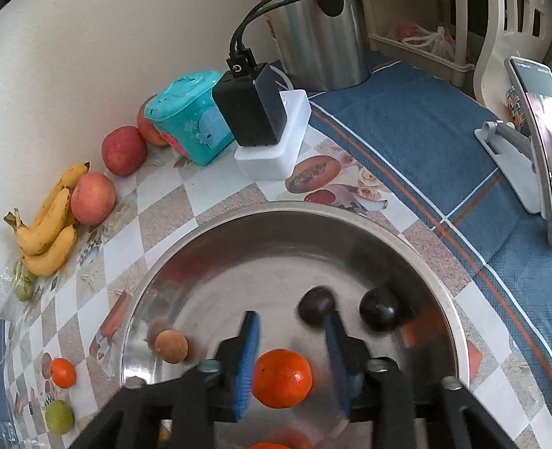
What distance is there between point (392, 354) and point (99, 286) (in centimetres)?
29.9

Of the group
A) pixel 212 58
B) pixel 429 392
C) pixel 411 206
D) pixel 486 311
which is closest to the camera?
pixel 429 392

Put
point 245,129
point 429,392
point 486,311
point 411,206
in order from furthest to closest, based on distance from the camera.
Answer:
point 245,129, point 411,206, point 486,311, point 429,392

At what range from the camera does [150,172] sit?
1.036ft

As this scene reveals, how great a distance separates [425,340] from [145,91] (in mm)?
475

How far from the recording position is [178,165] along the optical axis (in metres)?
0.296

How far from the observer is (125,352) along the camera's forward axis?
152 mm

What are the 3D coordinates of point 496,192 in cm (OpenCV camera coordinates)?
(19.3, -3.5, 16.0)

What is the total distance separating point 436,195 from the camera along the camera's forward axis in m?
0.177

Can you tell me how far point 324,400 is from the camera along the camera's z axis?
128 millimetres

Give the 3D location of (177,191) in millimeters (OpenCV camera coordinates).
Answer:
(-111, -39, 269)

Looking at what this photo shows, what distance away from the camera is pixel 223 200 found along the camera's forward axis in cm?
23.9

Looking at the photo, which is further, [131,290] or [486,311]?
[131,290]

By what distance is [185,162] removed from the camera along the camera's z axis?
0.968 feet

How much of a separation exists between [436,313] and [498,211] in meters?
0.124

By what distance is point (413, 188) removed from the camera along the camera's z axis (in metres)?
0.187

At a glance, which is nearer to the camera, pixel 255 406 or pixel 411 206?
pixel 255 406

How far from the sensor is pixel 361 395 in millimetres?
59

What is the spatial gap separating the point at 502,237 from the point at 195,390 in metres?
0.222

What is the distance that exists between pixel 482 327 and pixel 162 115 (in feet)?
1.043

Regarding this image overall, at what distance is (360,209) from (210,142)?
172 mm

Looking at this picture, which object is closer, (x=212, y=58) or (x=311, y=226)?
(x=311, y=226)

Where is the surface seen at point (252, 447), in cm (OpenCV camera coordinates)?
(-1.6, 12.6, 10.3)
